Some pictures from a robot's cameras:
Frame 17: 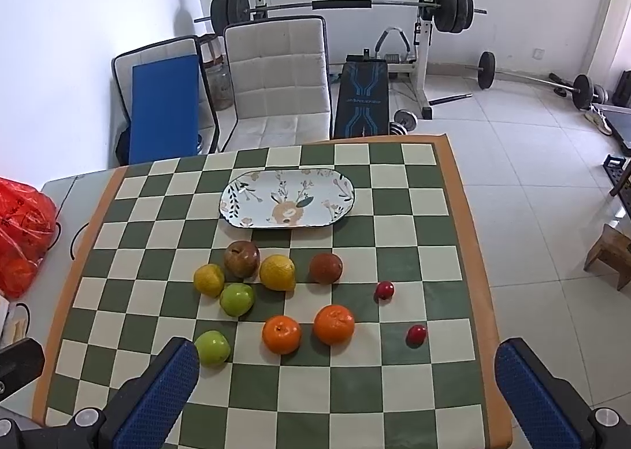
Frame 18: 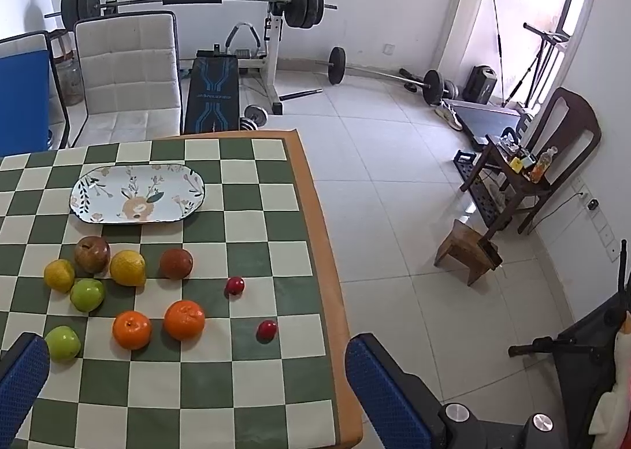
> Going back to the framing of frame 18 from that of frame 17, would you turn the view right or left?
right
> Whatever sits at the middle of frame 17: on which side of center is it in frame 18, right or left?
left
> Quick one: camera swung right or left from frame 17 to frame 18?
right
